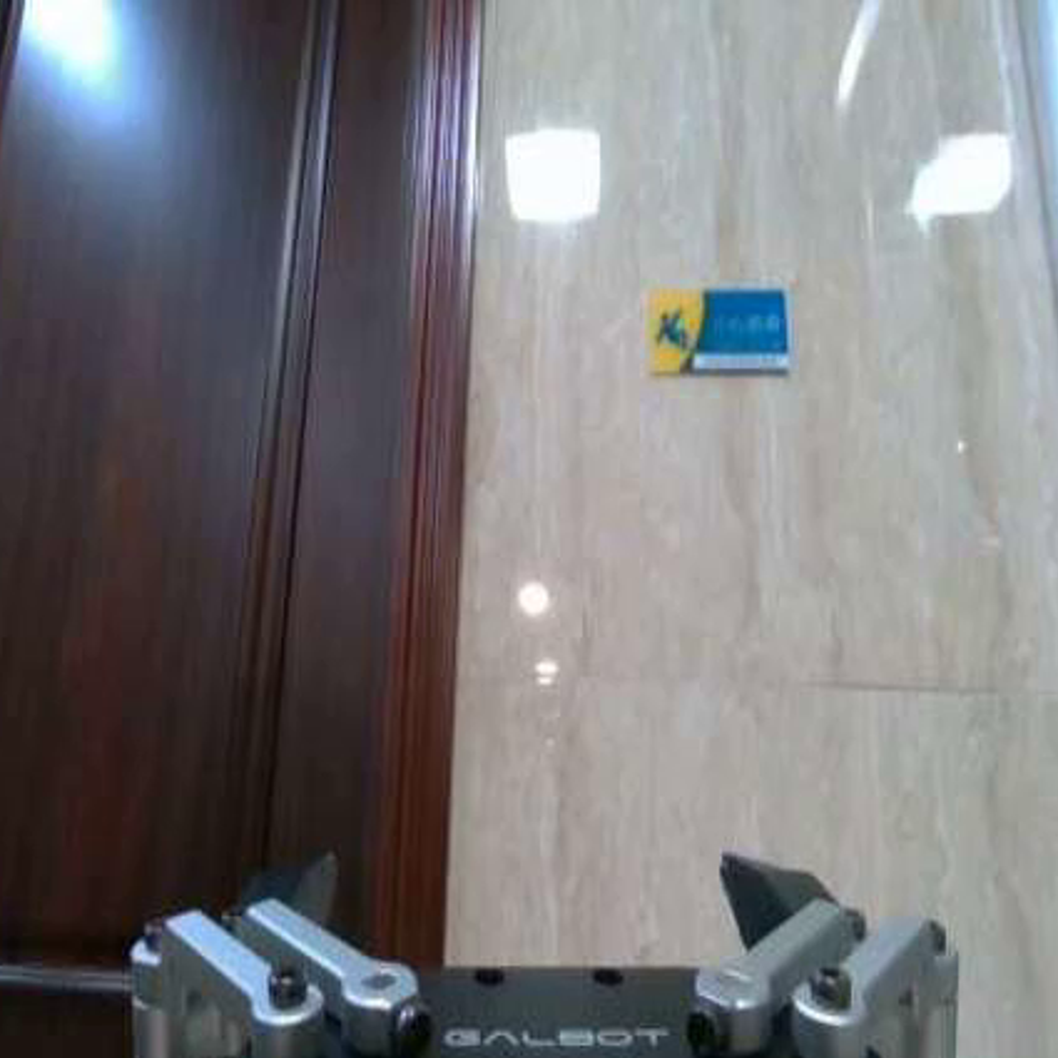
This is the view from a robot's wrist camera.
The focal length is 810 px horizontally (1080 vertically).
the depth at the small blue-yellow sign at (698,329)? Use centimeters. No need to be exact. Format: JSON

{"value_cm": 75}

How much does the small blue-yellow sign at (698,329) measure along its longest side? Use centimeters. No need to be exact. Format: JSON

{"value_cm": 13}

